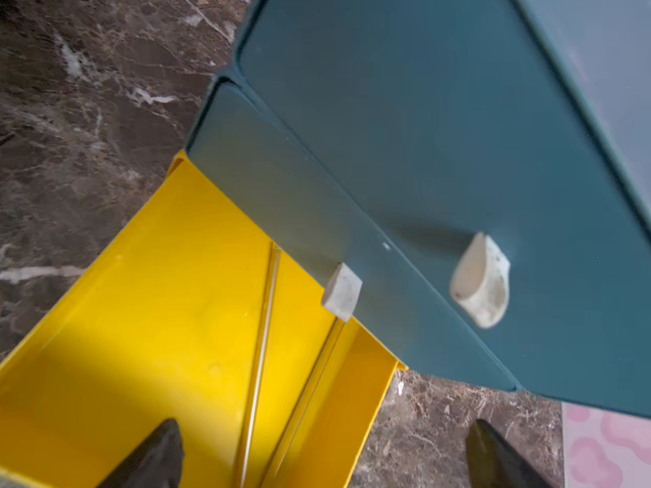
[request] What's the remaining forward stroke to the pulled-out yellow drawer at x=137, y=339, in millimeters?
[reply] 106
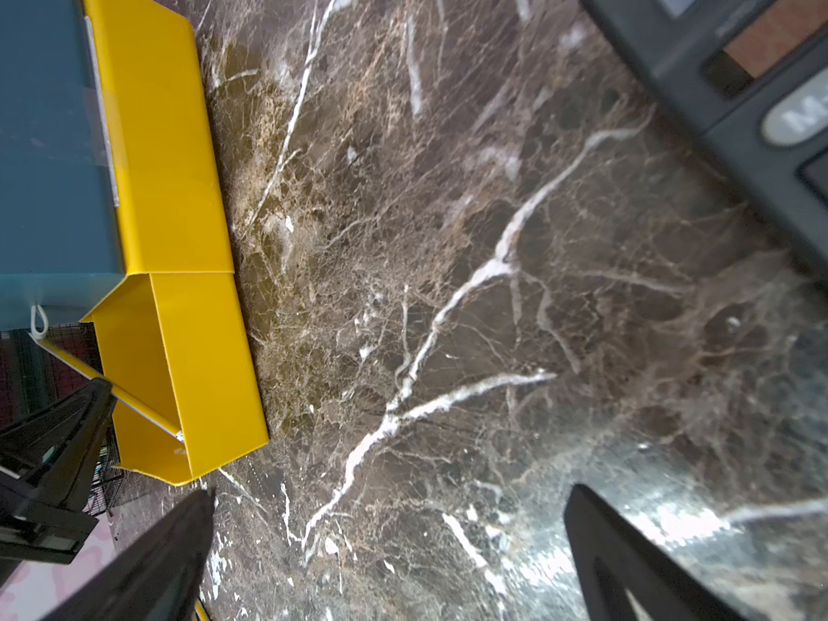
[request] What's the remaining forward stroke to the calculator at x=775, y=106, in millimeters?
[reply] 30
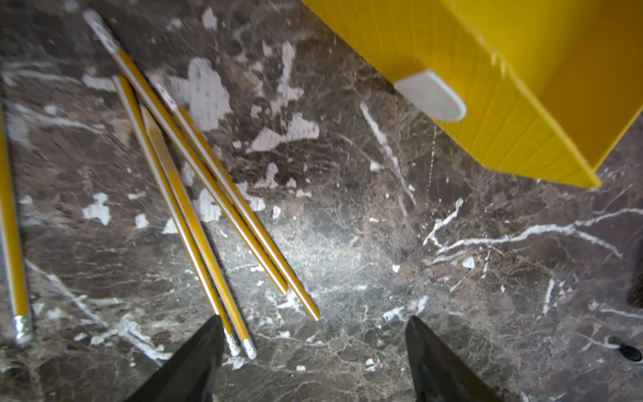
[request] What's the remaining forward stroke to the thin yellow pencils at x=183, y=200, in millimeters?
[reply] 65
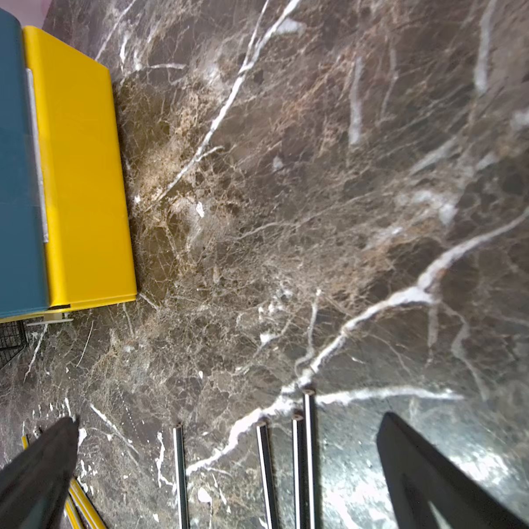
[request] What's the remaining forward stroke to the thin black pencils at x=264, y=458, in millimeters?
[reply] 60
